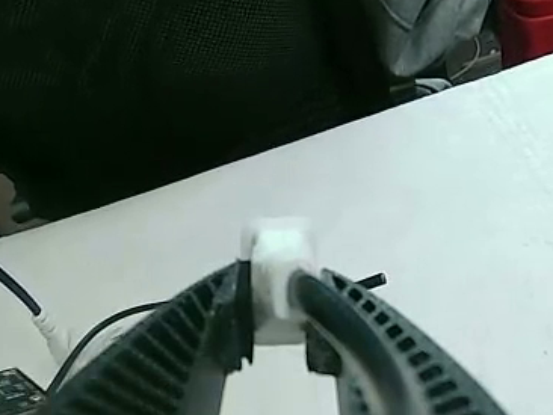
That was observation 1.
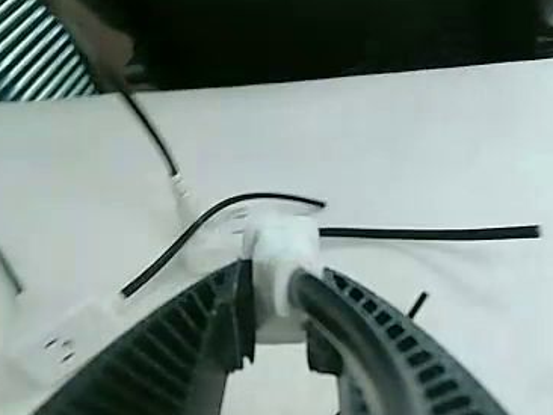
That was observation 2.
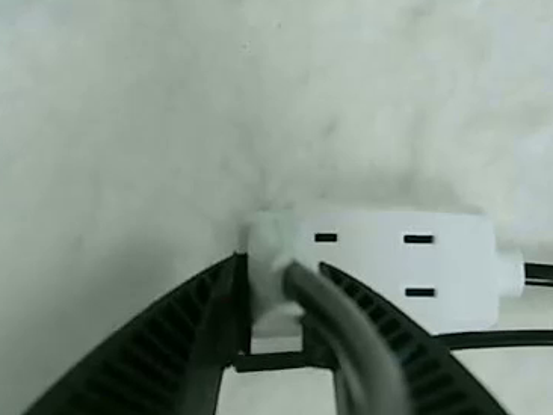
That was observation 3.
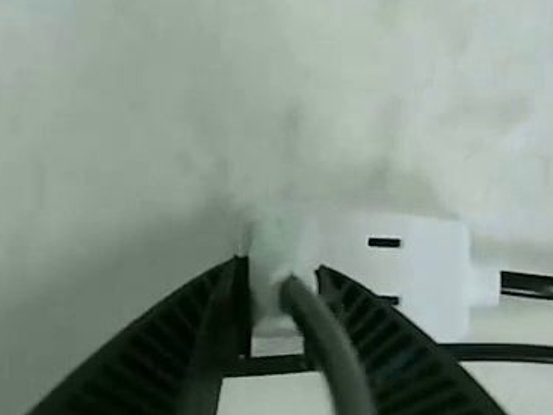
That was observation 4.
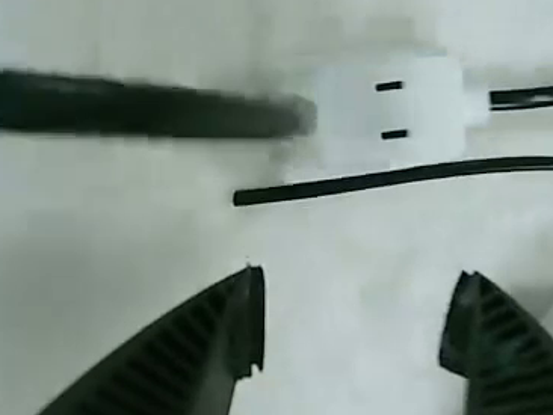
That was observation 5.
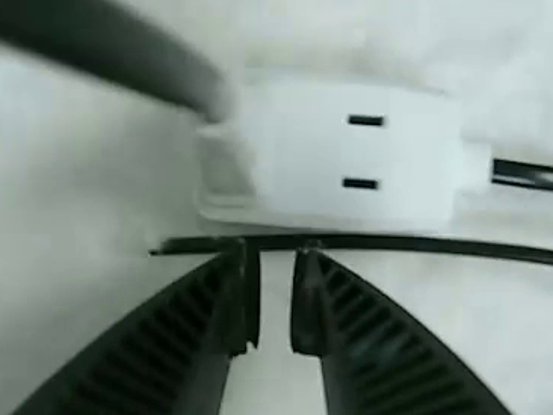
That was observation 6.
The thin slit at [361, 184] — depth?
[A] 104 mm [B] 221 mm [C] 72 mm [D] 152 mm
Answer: D
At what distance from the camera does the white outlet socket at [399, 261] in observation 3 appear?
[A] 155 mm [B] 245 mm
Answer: A
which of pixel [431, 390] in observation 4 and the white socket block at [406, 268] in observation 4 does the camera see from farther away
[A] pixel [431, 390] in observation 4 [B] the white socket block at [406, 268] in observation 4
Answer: B
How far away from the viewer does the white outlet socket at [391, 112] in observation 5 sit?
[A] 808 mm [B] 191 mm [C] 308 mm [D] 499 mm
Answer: B
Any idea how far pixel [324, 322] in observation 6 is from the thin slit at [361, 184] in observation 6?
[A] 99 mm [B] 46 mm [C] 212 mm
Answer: B
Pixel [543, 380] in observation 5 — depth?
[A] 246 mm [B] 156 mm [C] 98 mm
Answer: C
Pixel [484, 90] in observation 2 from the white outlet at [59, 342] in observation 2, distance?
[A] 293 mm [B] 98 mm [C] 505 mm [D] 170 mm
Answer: A
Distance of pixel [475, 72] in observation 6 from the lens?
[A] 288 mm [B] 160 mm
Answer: B
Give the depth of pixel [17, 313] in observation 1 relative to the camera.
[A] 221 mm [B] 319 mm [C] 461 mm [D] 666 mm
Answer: C
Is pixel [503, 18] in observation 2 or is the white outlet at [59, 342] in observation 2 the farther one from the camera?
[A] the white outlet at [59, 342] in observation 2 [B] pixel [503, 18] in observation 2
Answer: B
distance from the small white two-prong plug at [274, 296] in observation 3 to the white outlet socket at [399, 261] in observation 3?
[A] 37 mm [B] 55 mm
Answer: A
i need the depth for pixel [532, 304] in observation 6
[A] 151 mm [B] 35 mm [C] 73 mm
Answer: A
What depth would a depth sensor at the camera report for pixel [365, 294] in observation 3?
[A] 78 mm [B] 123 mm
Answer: B
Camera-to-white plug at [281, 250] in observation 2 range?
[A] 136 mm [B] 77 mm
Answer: A
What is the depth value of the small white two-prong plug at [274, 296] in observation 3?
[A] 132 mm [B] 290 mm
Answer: A
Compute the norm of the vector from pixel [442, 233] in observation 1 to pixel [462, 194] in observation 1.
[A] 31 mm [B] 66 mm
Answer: A
